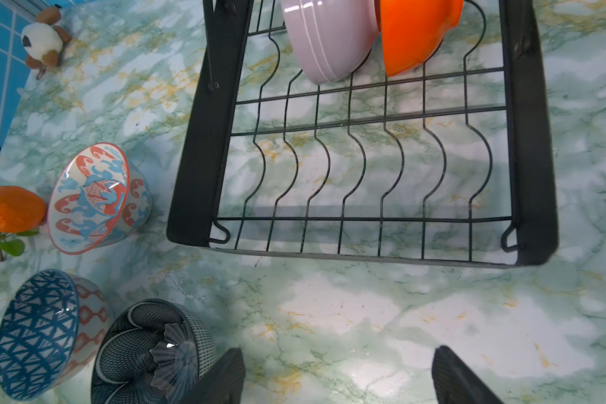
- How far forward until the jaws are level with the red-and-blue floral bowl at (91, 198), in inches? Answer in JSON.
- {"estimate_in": 9.2}
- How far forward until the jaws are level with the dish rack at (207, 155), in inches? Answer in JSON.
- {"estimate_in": 7.6}
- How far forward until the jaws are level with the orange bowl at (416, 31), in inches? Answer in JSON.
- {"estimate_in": 6.6}
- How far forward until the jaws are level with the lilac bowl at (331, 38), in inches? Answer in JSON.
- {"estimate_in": 7.0}
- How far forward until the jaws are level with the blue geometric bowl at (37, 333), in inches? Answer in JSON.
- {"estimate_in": 5.1}
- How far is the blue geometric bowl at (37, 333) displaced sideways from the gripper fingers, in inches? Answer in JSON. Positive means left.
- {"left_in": 12.9}
